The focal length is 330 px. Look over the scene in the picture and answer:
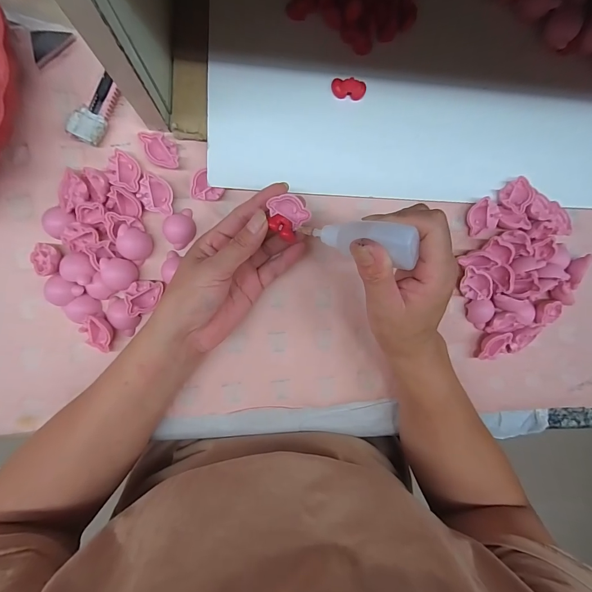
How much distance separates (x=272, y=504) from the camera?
0.755ft

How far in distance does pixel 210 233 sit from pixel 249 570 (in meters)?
0.23

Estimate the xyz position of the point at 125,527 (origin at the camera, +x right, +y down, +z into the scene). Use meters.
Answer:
(-0.115, 0.156, 0.219)

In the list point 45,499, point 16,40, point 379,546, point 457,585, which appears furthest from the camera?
point 16,40

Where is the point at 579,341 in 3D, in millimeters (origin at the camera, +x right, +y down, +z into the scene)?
(308, 49, 354)

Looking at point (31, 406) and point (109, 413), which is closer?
point (109, 413)

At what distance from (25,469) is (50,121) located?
29.4 cm

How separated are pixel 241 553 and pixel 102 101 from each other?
0.36 m

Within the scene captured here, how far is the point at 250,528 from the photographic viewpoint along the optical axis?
0.705 ft

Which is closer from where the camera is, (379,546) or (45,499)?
(379,546)

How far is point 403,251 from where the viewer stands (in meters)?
0.20

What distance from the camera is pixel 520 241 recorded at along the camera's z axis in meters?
0.32

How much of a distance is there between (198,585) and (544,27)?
53.6 centimetres

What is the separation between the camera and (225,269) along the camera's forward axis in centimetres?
24.7

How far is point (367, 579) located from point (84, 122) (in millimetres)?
397

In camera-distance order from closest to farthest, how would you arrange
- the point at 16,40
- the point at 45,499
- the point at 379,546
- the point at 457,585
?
the point at 457,585, the point at 379,546, the point at 45,499, the point at 16,40

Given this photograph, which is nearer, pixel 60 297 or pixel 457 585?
pixel 457 585

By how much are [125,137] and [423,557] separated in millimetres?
401

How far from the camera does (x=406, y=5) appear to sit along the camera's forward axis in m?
0.30

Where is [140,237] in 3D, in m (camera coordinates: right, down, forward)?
(-0.138, -0.052, 0.288)

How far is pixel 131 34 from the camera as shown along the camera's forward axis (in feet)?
0.67

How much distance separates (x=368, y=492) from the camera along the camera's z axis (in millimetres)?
239

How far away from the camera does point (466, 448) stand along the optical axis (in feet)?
0.95
